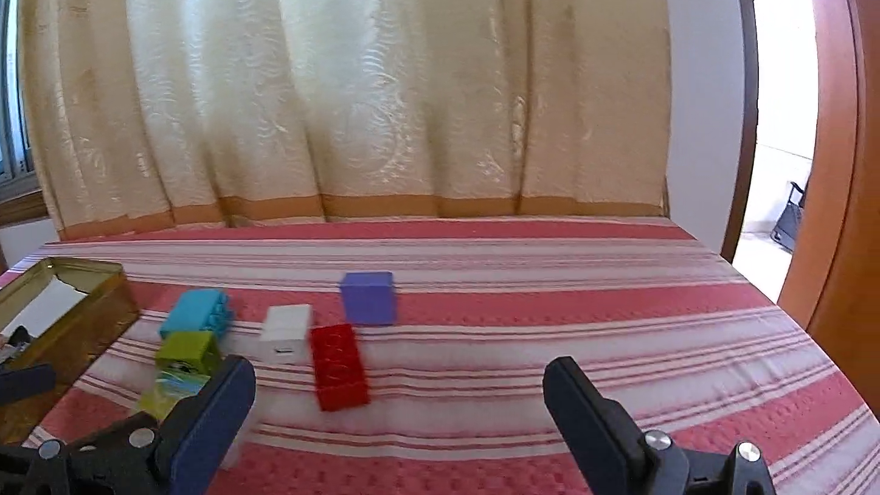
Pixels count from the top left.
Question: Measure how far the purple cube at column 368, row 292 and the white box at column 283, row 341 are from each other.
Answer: roughly 7.4 centimetres

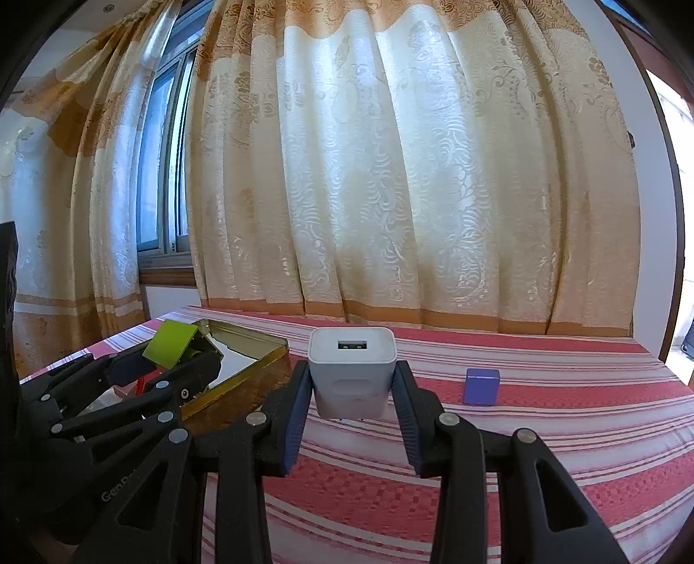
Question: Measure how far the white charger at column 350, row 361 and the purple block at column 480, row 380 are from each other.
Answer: roughly 21.5 centimetres

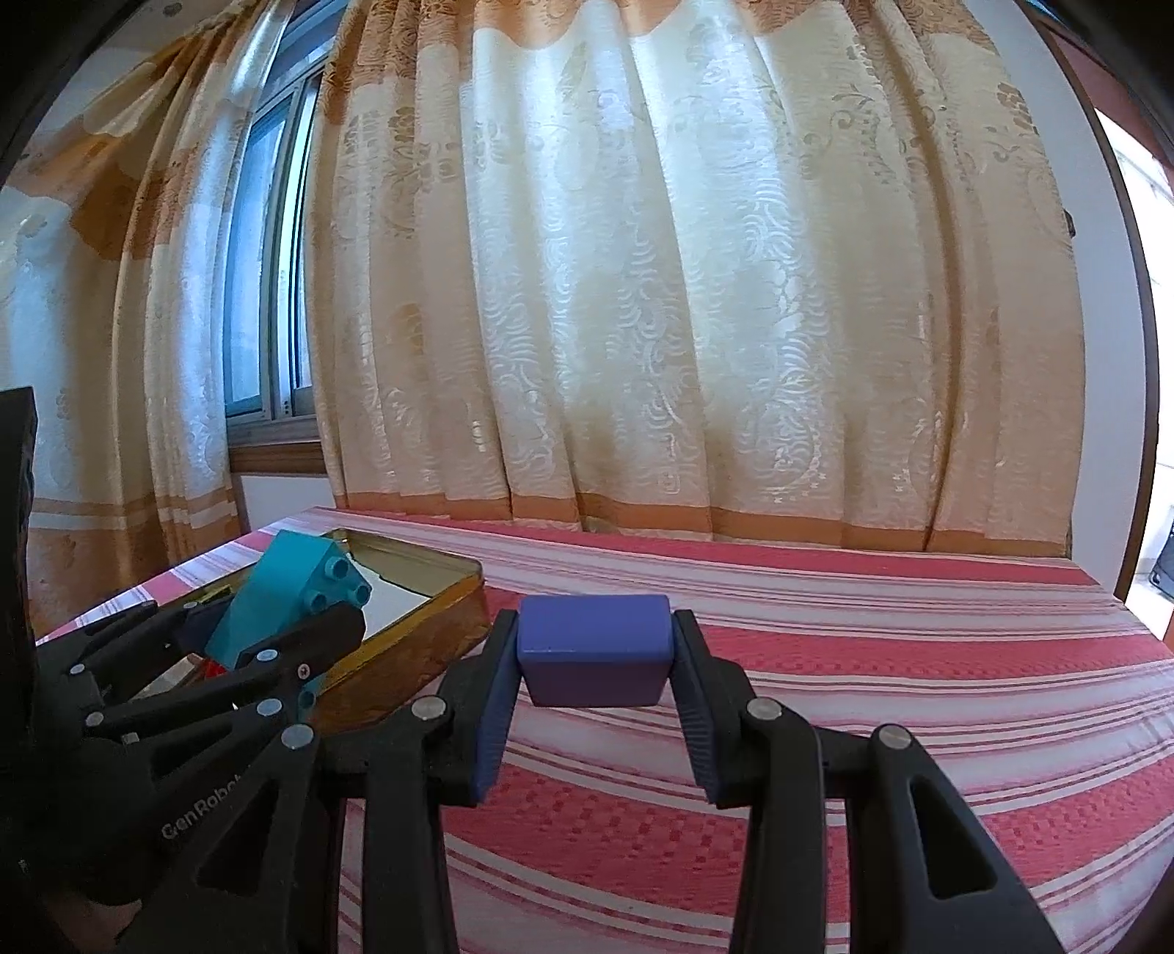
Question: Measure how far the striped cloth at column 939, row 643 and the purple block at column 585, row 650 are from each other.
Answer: roughly 32.2 centimetres

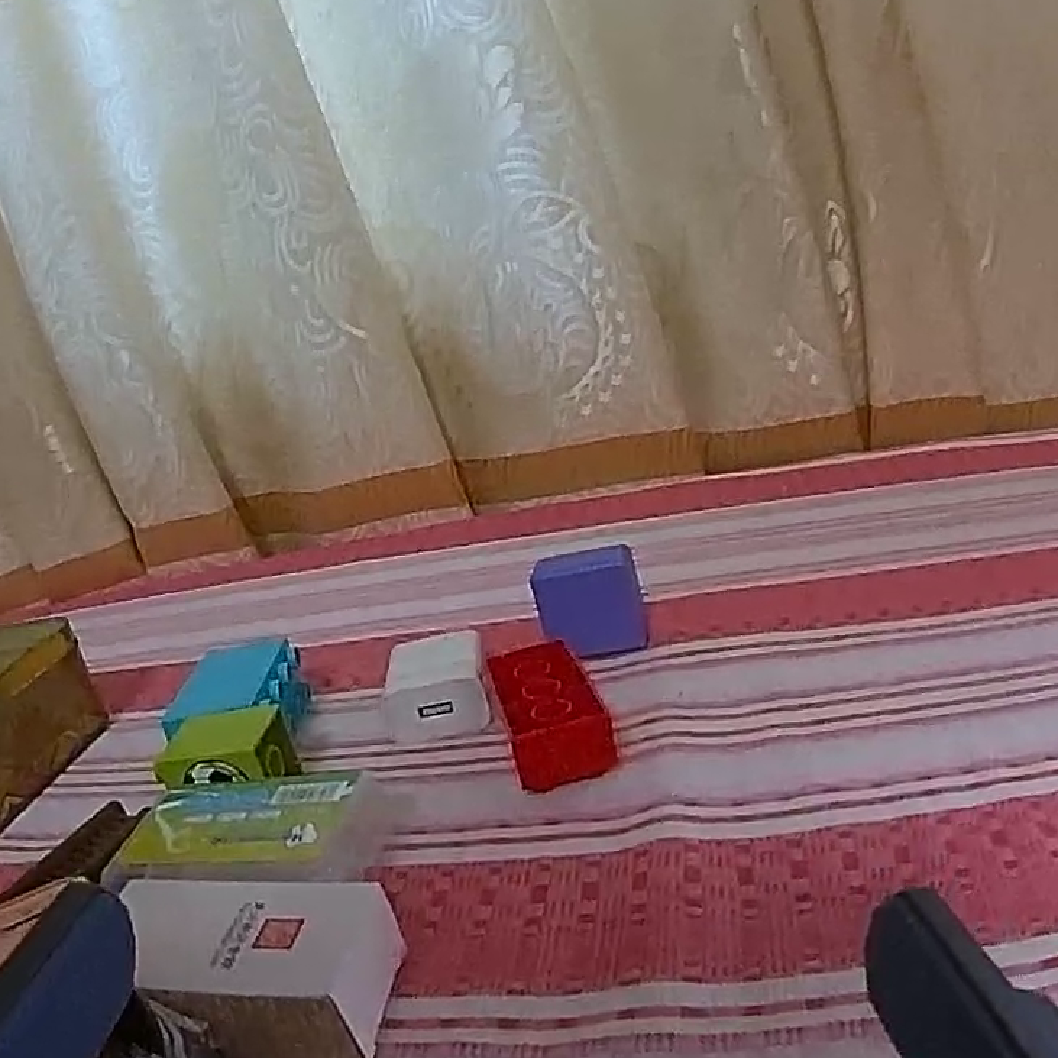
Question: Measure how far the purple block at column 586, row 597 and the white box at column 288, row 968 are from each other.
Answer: roughly 19.9 centimetres

